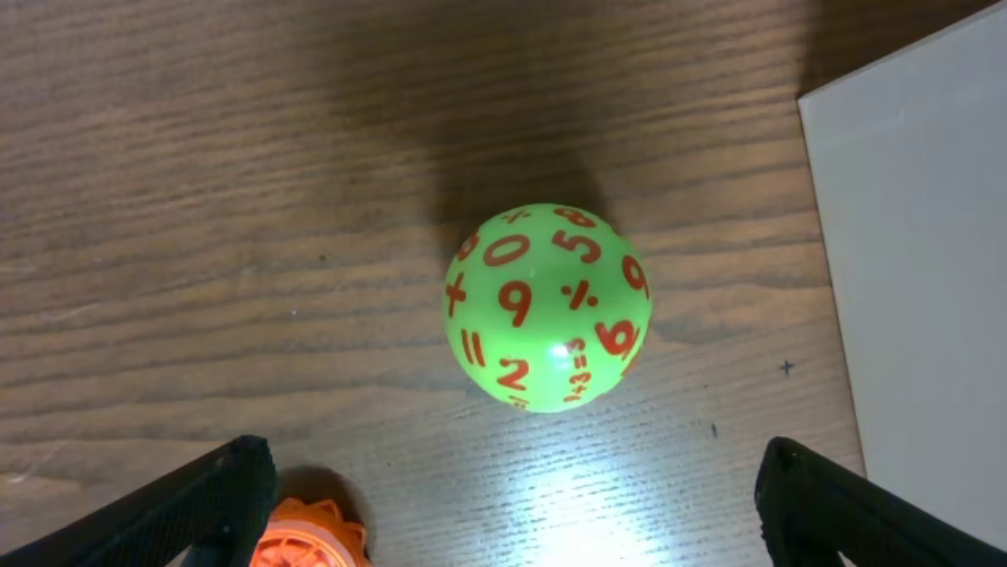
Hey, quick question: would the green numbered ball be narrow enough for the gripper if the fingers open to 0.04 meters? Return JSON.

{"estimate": false}

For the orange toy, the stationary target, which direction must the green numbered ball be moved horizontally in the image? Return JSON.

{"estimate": "left"}

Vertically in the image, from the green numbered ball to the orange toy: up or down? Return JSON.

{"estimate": "down"}

